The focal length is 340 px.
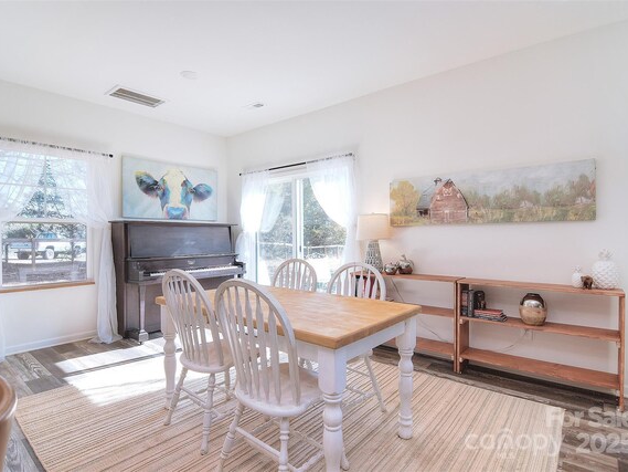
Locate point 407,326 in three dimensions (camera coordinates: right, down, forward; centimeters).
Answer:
(53, 51, 194)

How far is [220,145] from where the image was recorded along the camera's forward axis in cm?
520

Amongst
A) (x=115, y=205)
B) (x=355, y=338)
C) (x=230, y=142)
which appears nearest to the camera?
(x=355, y=338)

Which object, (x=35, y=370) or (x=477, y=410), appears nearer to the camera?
(x=477, y=410)

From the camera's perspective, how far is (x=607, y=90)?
2542 mm

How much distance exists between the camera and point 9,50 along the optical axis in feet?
9.02

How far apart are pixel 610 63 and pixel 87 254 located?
5.12 m

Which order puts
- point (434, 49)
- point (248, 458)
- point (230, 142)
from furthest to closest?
1. point (230, 142)
2. point (434, 49)
3. point (248, 458)

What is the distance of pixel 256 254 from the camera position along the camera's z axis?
16.3 feet

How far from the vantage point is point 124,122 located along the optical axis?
13.5 ft

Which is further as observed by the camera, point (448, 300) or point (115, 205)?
point (115, 205)

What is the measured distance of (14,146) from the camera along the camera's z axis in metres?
3.27

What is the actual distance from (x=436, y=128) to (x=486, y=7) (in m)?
1.09

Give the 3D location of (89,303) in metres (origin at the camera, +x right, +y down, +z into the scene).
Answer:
(-2.55, 0.76, 3.84)

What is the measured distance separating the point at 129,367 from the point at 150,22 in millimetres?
2790

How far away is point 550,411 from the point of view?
2.28 meters

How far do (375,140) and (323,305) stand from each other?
2.25 m

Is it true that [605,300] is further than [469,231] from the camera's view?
No

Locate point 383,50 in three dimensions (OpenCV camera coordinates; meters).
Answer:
(0.57, -1.53, 2.84)

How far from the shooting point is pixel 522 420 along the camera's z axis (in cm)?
217

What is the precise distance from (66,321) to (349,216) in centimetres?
329

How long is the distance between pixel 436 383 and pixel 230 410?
1.59 meters

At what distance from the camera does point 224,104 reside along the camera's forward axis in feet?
13.0
